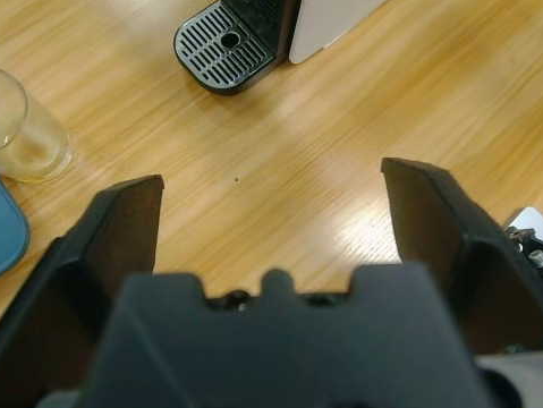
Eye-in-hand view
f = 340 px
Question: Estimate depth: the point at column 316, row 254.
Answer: About 12.8 inches from the camera.

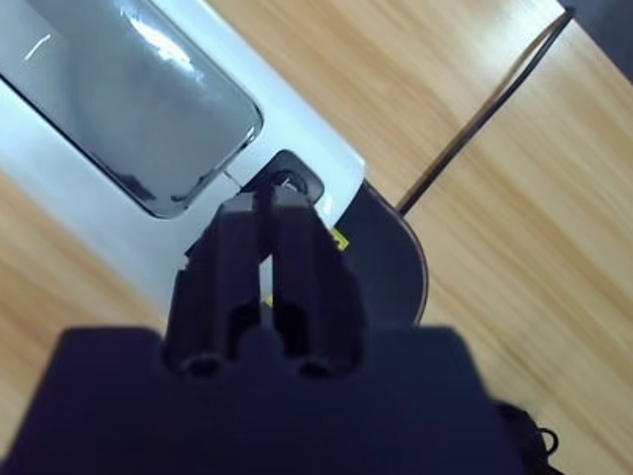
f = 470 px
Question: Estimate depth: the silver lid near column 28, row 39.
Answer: About 5.0 inches from the camera.

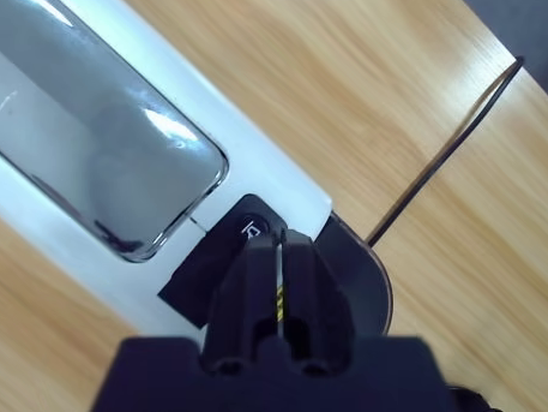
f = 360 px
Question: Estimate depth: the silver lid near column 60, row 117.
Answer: About 4.6 inches from the camera.

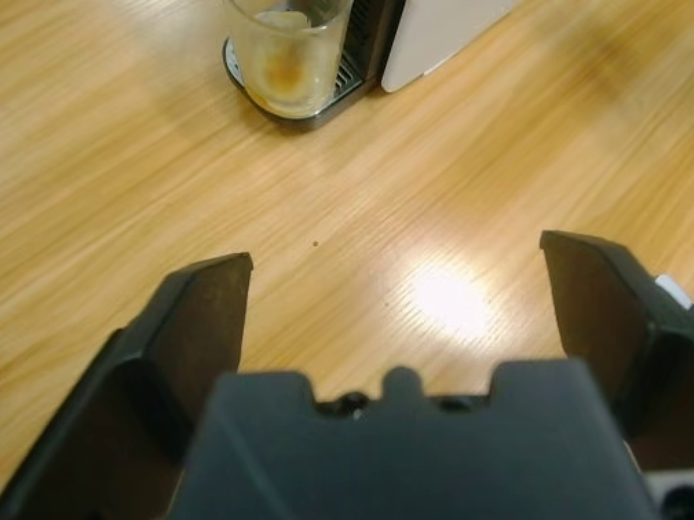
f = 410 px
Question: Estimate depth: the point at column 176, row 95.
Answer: About 12.5 inches from the camera.

